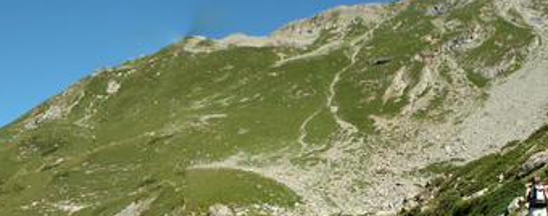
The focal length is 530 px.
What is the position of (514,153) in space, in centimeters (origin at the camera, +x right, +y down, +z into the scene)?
(1645, 333, 3996)

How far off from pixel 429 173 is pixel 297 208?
88.0 feet

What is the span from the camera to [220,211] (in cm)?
5127

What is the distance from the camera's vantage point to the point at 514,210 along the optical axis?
24791mm

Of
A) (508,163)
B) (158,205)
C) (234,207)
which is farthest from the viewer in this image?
(158,205)

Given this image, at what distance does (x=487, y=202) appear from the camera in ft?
92.8

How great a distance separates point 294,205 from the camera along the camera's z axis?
64401 millimetres

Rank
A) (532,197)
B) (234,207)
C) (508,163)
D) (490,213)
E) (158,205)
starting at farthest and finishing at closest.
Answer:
(158,205) > (234,207) > (508,163) > (490,213) > (532,197)

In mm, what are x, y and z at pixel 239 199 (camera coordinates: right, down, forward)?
(-4063, 10362, 59447)

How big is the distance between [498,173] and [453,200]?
16.4 feet

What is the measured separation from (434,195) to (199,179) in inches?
1643

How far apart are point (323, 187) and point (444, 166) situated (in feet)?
61.1

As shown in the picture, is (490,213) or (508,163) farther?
(508,163)

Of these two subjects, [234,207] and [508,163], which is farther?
[234,207]

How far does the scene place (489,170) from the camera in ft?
130

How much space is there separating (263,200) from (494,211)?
37217mm

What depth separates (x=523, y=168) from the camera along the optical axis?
106 feet

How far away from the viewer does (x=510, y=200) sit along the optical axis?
26.7m

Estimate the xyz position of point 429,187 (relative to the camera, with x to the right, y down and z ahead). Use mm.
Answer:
(13413, 7160, 49146)

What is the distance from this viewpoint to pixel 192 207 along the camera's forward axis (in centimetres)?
5857

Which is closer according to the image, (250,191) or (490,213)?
(490,213)

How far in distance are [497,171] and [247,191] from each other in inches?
1258

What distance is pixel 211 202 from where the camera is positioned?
192ft
